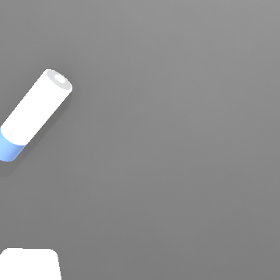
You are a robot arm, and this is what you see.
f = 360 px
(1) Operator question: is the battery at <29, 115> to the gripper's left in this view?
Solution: yep
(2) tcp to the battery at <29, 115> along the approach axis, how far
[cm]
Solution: around 8.3 cm
